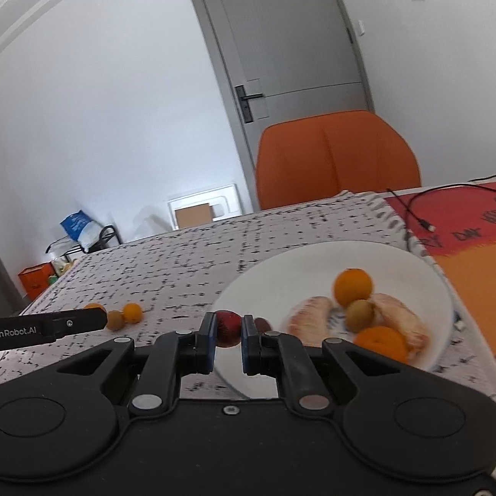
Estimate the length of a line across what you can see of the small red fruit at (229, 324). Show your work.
Actual size ≈ 1.7 cm
Edges: (228, 310), (231, 346)
Size in pixels = sqrt((231 - 228)^2 + (346 - 310)^2) = 36 px
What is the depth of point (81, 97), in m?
1.56
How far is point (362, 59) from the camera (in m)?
1.27
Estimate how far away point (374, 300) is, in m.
0.20
